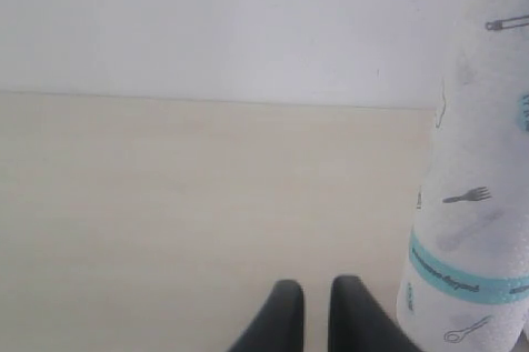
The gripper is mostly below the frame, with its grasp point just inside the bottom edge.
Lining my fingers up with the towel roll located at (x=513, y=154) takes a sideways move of 0.09 m right.
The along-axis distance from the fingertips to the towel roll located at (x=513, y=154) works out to 0.15 m.
